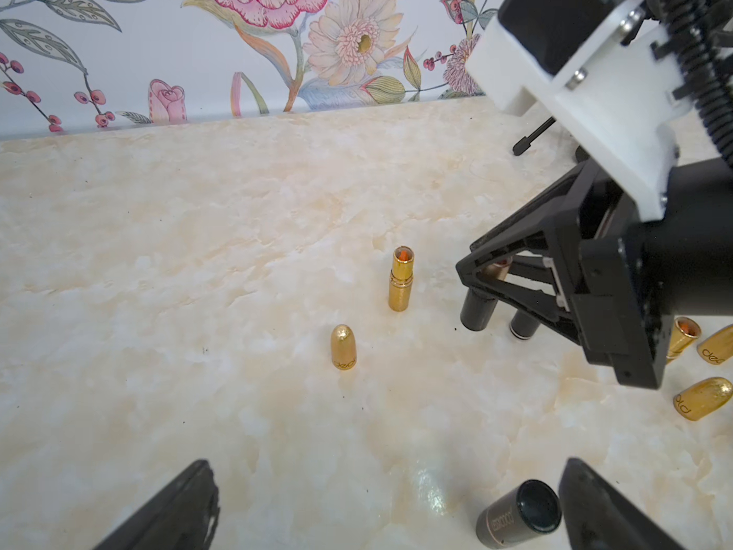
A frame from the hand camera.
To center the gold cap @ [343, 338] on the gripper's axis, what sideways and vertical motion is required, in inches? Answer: 1.3 left; 2.2 down
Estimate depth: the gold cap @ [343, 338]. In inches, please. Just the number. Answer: 9.7
